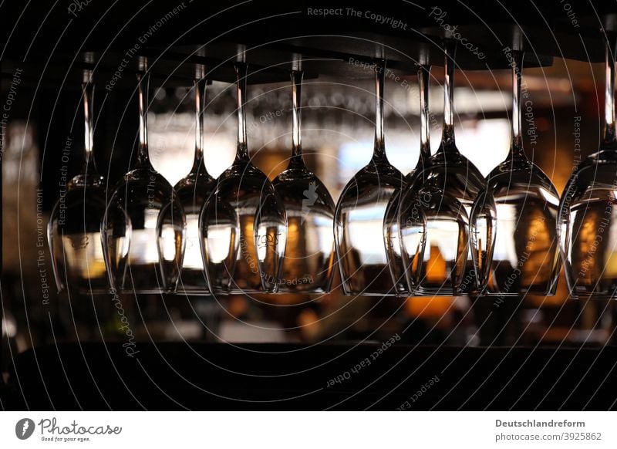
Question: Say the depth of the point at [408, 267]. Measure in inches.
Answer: 45.5

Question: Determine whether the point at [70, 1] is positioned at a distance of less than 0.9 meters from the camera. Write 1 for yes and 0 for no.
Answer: 0

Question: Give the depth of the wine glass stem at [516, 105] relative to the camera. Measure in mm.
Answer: 1203

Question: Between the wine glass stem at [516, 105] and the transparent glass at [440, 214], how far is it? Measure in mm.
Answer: 120

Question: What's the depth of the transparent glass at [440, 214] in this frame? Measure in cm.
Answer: 115.8

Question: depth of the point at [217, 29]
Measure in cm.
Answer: 119.9

